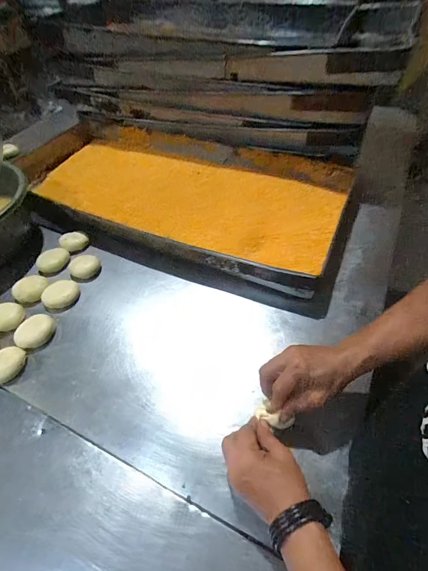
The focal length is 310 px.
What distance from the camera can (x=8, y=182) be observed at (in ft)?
2.177

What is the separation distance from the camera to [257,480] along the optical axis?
0.320 meters

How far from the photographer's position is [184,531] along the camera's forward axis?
365mm

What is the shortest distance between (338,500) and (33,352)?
1.640 ft

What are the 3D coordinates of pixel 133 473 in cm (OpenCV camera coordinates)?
(-10.6, 24.9, 40.6)

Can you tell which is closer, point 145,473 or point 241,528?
point 241,528

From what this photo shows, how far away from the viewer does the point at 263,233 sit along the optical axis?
65.0 cm

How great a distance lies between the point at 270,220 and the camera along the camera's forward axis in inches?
26.54

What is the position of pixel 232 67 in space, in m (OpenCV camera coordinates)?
(0.042, -0.479, 0.674)

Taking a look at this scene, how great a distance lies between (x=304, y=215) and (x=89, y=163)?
57.9cm

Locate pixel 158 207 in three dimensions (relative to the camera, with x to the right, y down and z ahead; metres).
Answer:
(-0.126, -0.177, 0.702)

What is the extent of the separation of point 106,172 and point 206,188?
0.262 metres

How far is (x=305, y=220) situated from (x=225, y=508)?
0.540 meters

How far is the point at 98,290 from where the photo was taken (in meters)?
0.595

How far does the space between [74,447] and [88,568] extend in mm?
136

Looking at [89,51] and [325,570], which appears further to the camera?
[89,51]

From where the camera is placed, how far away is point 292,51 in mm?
607

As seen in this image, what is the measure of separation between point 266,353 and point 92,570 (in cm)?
34.1

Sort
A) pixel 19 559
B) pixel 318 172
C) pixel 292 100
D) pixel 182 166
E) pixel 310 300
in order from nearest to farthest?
pixel 19 559 < pixel 310 300 < pixel 292 100 < pixel 318 172 < pixel 182 166

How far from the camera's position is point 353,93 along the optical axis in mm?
642

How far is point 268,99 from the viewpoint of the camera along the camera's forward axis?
0.692 m

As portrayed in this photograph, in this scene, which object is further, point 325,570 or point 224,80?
point 224,80

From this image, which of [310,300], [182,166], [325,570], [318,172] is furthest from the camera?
[182,166]
